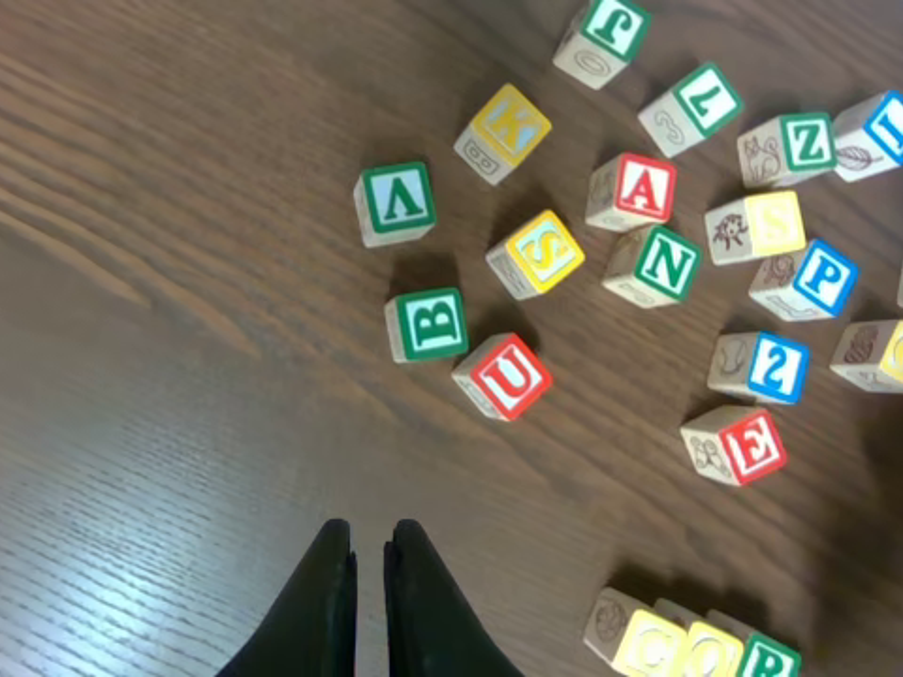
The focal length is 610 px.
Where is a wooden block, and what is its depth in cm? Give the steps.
Pixel: (508, 125)
Opposite edges: (471, 166), (531, 106)
Apparent size = √((531 - 471)² + (166 - 106)²) = 85 px
Physical size ≈ 3.9 cm
Distance from the camera = focal length · physical size / apparent size = 610 · 3.9 / 85 = 28.0 cm
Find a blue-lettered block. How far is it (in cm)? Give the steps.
Pixel: (802, 288)
Opposite edges: (786, 321), (824, 243)
Apparent size = √((824 - 786)² + (321 - 243)²) = 87 px
Physical size ≈ 4.4 cm
Distance from the camera = focal length · physical size / apparent size = 610 · 4.4 / 87 = 30.9 cm
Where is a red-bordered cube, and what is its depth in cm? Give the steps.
Pixel: (505, 378)
Opposite edges: (477, 348), (530, 407)
Apparent size = √((530 - 477)² + (407 - 348)²) = 79 px
Physical size ≈ 3.6 cm
Distance from the camera = focal length · physical size / apparent size = 610 · 3.6 / 79 = 27.8 cm
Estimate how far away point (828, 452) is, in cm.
33.6
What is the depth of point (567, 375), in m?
0.318
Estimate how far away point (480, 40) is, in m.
0.322
